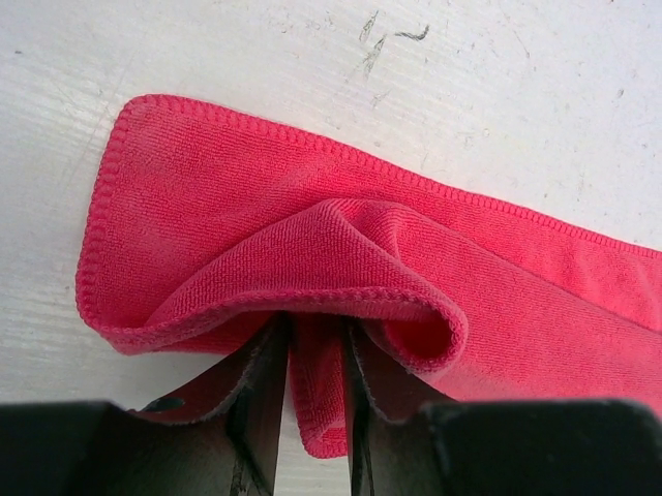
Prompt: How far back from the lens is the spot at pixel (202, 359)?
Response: 15.1 cm

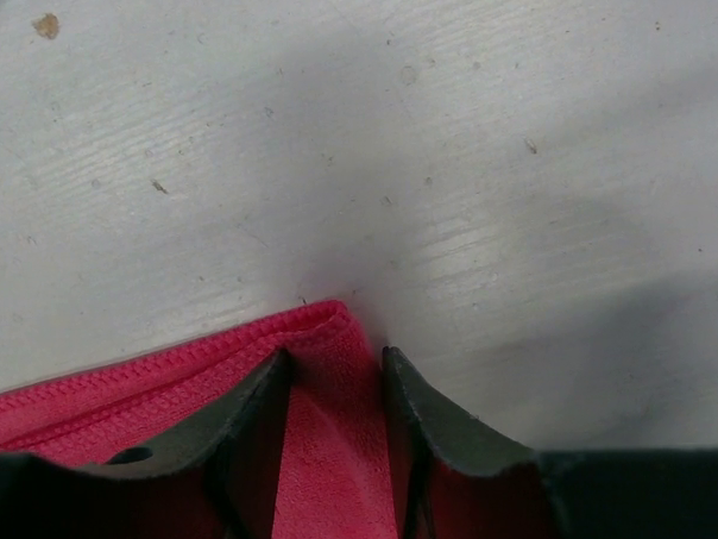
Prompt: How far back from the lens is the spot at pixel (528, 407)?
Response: 16.2 cm

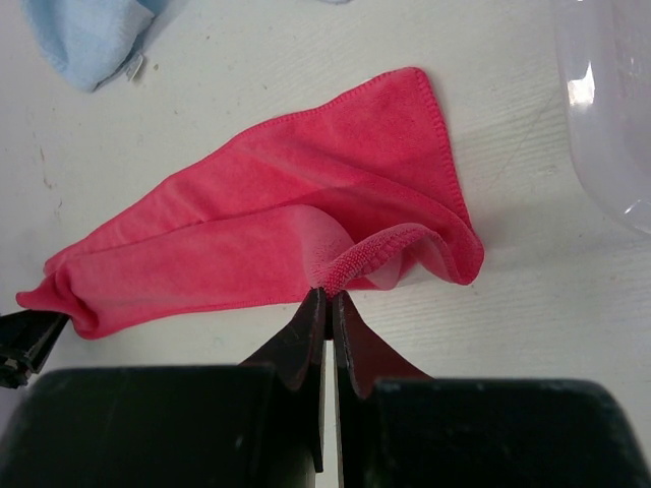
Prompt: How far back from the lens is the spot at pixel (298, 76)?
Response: 28.8 cm

